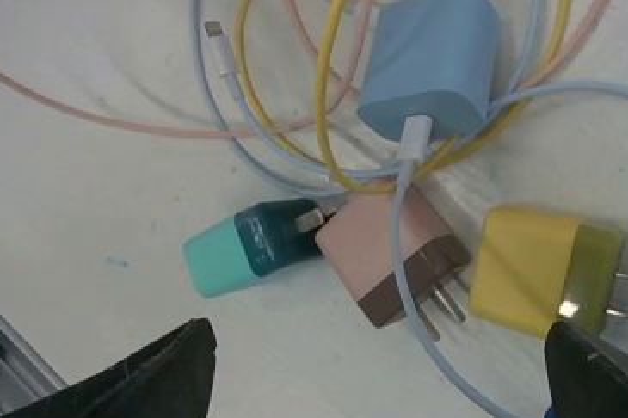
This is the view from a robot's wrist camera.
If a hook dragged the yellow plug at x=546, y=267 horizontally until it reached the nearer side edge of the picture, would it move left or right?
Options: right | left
right

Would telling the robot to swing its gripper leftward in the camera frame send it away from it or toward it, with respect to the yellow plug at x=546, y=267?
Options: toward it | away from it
away from it

